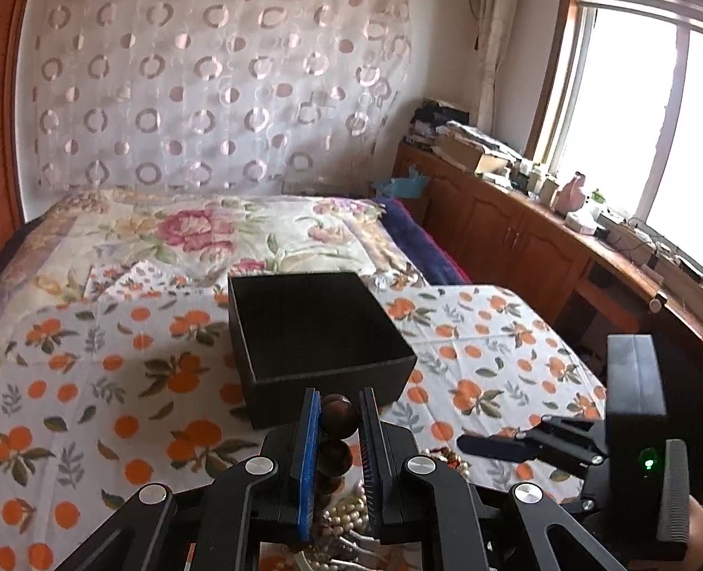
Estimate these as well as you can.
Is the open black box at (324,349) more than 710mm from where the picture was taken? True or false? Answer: False
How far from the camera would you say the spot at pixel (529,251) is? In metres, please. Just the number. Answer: 1.419
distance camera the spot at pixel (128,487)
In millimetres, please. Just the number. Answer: 168
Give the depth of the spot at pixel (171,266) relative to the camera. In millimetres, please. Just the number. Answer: 868
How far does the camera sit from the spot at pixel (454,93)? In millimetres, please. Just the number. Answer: 2126
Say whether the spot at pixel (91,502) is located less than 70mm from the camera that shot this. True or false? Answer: False
